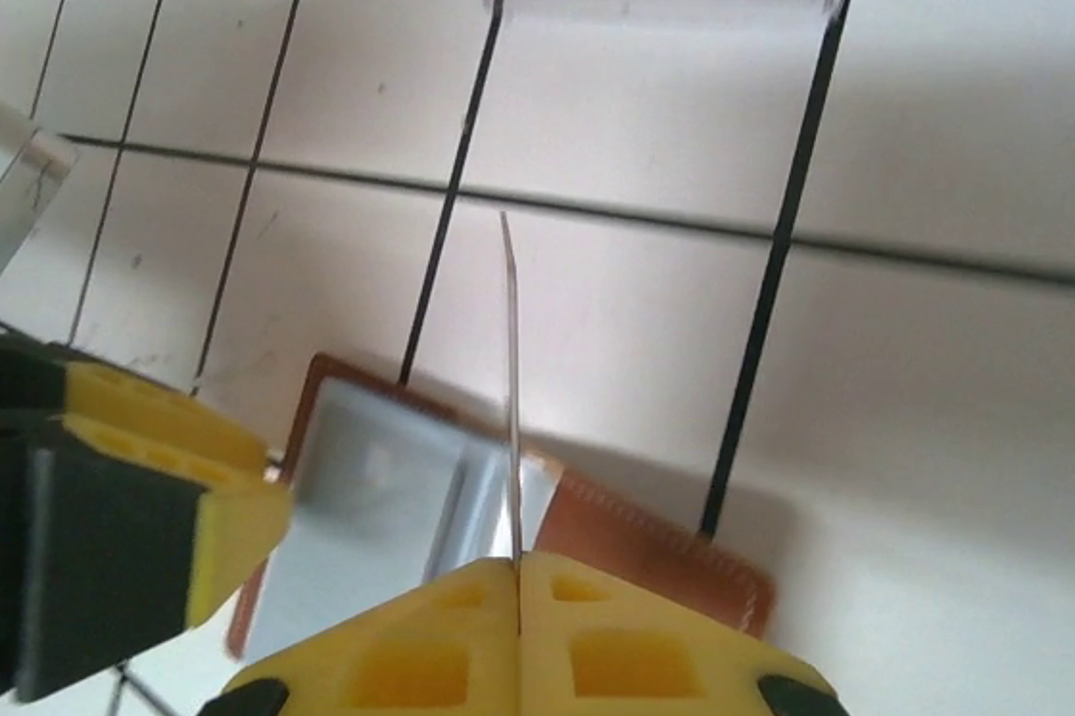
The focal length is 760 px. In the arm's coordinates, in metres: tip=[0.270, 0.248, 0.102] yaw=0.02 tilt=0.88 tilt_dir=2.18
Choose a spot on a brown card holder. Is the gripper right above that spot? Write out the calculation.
Brown card holder: at (597, 526)
Where the gripper would land: (749, 551)
Offset right in the image: about -0.032 m
Offset up in the image: about 0.006 m
Image right, in the arm's axes = (cos(yaw), sin(yaw)) = (cos(0.02), sin(0.02)) = (1.000, 0.020)
Image up, in the arm's axes = (-sin(yaw), cos(yaw)) = (-0.020, 1.000)
Move = offset right * image right + offset up * image up = -0.032 * (1.000, 0.020) + 0.006 * (-0.020, 1.000) = (-0.032, 0.005) m
Target = tip + move = (0.270, 0.248) + (-0.032, 0.005) = (0.238, 0.253) m
Length of the move = sqrt((-0.032)^2 + 0.005^2) = 0.032 m
Lined up (within 0.02 m)? 0.032 >= 0.02, so no
